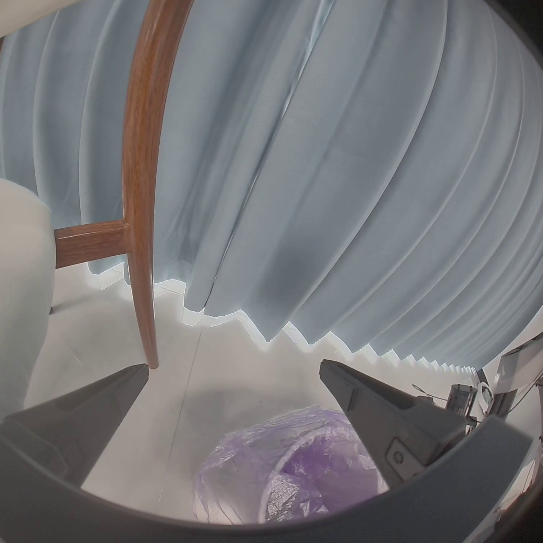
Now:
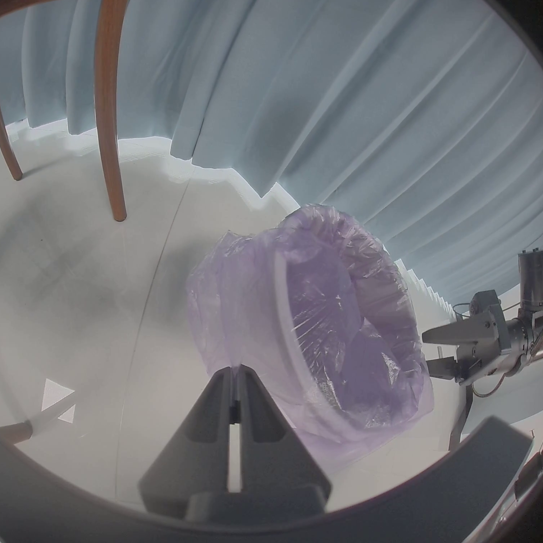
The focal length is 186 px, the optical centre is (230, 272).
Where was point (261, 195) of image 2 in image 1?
[268, 339]
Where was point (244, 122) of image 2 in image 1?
[251, 280]
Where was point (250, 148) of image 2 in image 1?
[257, 297]
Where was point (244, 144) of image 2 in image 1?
[252, 293]
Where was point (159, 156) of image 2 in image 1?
[174, 297]
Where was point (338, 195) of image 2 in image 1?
[341, 319]
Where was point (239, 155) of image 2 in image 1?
[247, 301]
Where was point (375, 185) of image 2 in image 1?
[377, 311]
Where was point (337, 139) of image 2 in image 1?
[339, 284]
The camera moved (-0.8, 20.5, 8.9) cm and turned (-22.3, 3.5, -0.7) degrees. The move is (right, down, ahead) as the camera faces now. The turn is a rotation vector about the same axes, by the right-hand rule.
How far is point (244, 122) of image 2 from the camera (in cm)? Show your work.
Match in image 1: (251, 280)
Lens distortion: too large to triangulate
Depth by eye ≈ 39.1 cm
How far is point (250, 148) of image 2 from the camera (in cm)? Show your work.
Match in image 1: (257, 297)
Lens distortion: too large to triangulate
Depth by eye ≈ 45.8 cm
